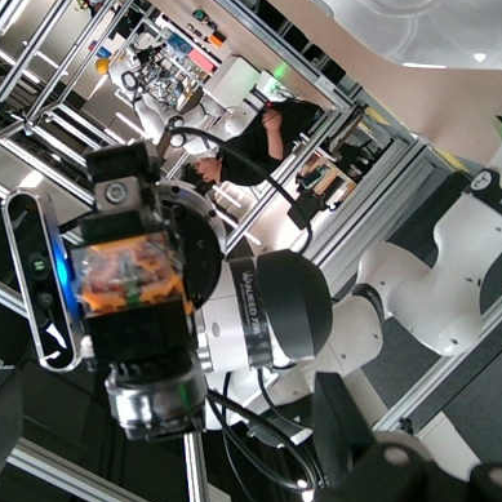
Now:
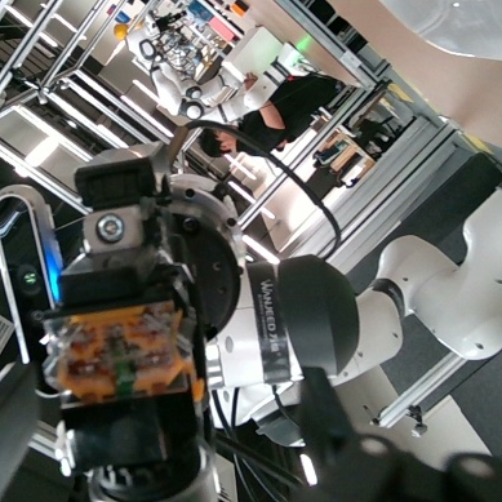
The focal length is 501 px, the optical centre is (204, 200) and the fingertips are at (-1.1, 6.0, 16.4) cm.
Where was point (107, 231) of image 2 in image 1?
[113, 195]
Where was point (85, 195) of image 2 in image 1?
[93, 174]
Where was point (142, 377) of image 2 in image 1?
[146, 290]
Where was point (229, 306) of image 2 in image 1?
[212, 280]
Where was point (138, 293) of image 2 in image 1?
[141, 228]
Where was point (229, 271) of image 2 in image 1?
[212, 250]
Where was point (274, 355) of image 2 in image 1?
[257, 338]
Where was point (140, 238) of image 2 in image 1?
[139, 199]
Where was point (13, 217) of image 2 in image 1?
[23, 213]
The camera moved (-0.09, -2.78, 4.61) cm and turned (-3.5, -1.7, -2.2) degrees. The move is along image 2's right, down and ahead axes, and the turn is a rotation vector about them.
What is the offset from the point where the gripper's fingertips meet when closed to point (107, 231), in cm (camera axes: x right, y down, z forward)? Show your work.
In image 1: (113, 195)
Lens distortion: small
Corrected for the turn = (113, 195) rotated by (3.5, 1.7, 2.2) degrees = (129, 161)
Parallax in y = 161 − 231 = -70 px
Pixels from centre = 161 − 200 = -39 px
Depth = (focal length × move down − pixels from centre × move ahead) ÷ parallax = (501 × (-2.78) − (-39) × 4.61) ÷ (-70) = (-1392.78 − (-179.79)) ÷ (-70) = -1212.99 ÷ (-70) = 17.3 cm
Right of the camera = (x − centre x) × depth ÷ focal length = (107 − 204) × 17.3 ÷ 501 = -3.3 cm
Down from the camera = (y − centre y) × depth ÷ focal length = (231 − 200) × 17.3 ÷ 501 = 1.1 cm
From the fingertips = (right, down, depth) − fingertips = (-3.3, 1.1, 17.3) − (-1.1, 6.0, 16.4) = (-2.2, -4.9, 0.9) cm
If I closed now, would that point be between the fingertips? no
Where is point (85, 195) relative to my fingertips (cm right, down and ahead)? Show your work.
In image 1: (93, 174)
Lens distortion: small
Corrected for the turn = (93, 174) rotated by (3.5, 1.7, 2.2) degrees = (110, 139)
Parallax in y = 139 − 195 = -56 px
Pixels from centre = 139 − 200 = -61 px
Depth = (focal length × move down − pixels from centre × move ahead) ÷ parallax = (501 × (-2.78) − (-61) × 4.61) ÷ (-56) = (-1392.78 − (-281.21)) ÷ (-56) = -1111.57 ÷ (-56) = 19.8 cm
Right of the camera = (x − centre x) × depth ÷ focal length = (85 − 204) × 19.8 ÷ 501 = -4.7 cm
Down from the camera = (y − centre y) × depth ÷ focal length = (195 − 200) × 19.8 ÷ 501 = -0.2 cm
From the fingertips = (right, down, depth) − fingertips = (-4.7, -0.2, 19.8) − (-1.1, 6.0, 16.4) = (-3.6, -6.2, 3.4) cm
If I closed now, would that point be between the fingertips? no
